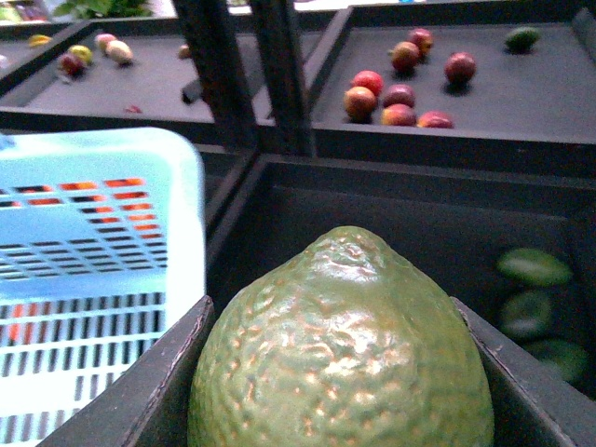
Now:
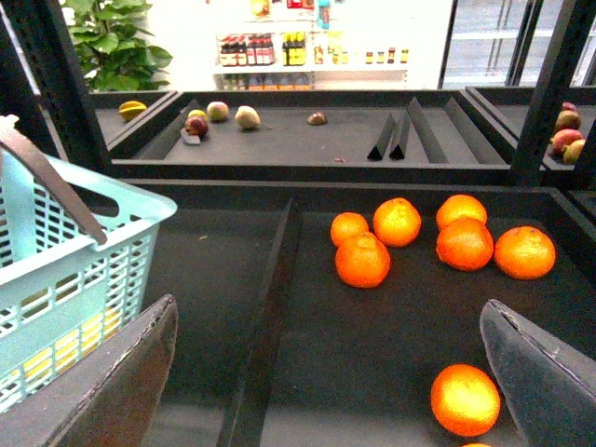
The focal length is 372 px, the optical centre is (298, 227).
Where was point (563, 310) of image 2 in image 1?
out of view
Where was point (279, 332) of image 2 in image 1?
hidden
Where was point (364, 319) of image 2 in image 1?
hidden
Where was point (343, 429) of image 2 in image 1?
out of view
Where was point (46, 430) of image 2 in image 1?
on the gripper
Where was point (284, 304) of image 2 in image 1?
hidden
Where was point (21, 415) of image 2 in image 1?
on the gripper
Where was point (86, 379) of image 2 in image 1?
on the gripper
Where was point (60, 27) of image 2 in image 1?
out of view
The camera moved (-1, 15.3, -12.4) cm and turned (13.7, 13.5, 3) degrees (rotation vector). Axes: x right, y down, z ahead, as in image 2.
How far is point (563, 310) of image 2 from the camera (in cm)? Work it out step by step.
Same point in image 1: out of view, so can't triangulate
Depth ≈ 60.6 cm
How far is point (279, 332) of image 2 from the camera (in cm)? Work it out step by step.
Same point in image 1: hidden, so can't triangulate
Depth ≈ 58.1 cm
